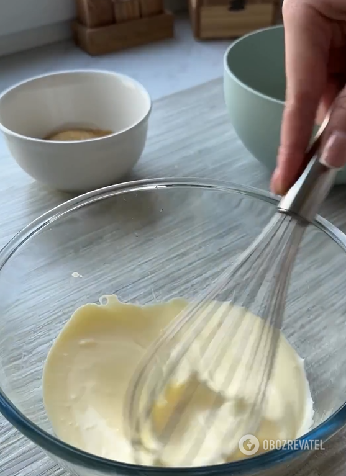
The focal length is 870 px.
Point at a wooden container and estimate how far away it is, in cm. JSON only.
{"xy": [123, 34], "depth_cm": 97.3}
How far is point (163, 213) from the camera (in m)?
0.65
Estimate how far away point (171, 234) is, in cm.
64.6
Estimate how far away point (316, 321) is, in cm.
56.8
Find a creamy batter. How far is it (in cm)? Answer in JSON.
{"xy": [116, 359], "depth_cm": 55.4}
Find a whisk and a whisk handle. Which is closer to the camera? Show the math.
Whisk: at (224, 344), depth ~ 54.0 cm
Whisk handle: at (310, 184), depth ~ 48.6 cm
Depths: 48.6 < 54.0
Answer: whisk handle
